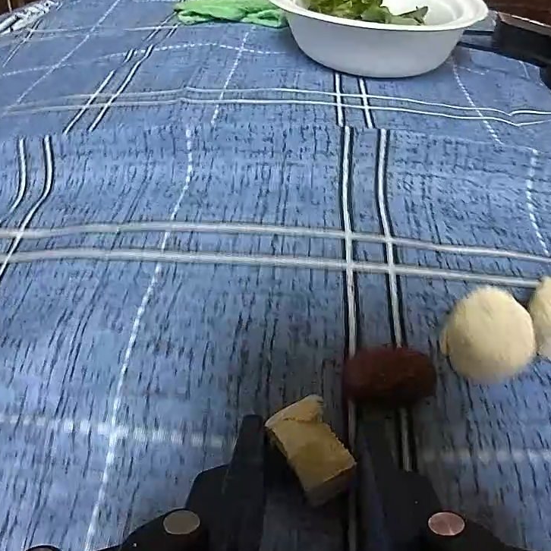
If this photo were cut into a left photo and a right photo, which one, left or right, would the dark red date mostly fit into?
right
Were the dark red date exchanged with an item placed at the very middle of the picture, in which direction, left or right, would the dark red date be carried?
left
